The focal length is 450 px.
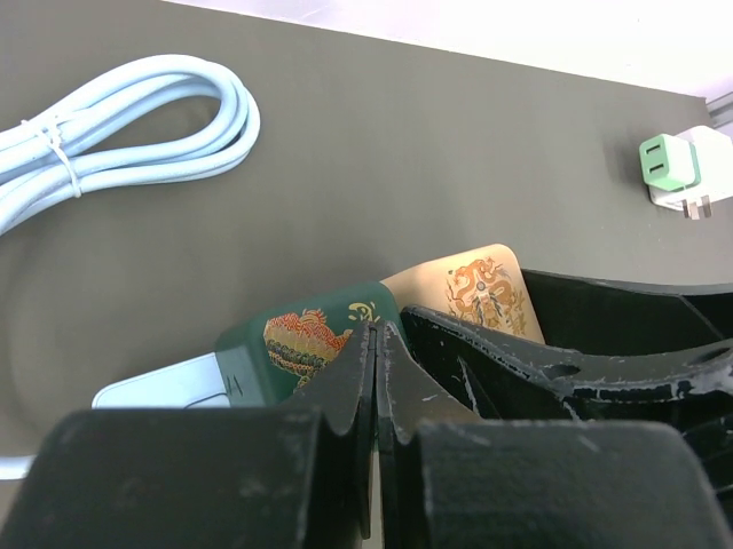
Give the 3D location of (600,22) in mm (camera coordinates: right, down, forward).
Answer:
(176, -196, 342)

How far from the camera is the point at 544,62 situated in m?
0.38

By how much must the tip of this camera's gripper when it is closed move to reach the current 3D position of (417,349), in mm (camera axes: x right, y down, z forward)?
(16, 8, 17)

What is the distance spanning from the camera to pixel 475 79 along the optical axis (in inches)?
13.42

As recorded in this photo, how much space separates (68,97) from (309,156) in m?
0.12

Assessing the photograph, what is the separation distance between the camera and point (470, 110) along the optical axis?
1.086 ft

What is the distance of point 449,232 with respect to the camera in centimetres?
29.6

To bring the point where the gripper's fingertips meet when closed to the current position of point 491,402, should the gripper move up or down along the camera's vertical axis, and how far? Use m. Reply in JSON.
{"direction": "down", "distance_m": 0.020}

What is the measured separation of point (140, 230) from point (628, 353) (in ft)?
0.71

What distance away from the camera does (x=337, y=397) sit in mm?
84

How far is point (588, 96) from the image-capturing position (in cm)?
41.4

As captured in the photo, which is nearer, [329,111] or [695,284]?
[329,111]

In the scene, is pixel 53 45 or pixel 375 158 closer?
pixel 53 45

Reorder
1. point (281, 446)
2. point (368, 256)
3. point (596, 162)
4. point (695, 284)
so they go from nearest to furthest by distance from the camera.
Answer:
point (281, 446)
point (368, 256)
point (596, 162)
point (695, 284)

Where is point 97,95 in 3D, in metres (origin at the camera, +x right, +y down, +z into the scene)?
(-0.108, -0.071, 0.174)

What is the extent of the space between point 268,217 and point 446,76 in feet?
0.60

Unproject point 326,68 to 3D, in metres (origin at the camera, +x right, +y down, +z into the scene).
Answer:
(-0.028, -0.129, 0.276)

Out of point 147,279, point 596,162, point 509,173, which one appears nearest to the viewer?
point 147,279

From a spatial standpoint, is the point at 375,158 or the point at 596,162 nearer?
the point at 375,158

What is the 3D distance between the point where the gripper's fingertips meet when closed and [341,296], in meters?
0.02

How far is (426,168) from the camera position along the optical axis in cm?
29.8

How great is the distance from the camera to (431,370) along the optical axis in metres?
0.16

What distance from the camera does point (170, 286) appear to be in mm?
207

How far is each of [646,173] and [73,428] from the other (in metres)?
0.46

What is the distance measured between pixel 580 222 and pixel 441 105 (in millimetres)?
153

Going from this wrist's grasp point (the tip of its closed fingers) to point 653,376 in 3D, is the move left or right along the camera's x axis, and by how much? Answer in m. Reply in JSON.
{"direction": "right", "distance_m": 0.057}

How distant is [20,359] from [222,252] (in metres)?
0.09
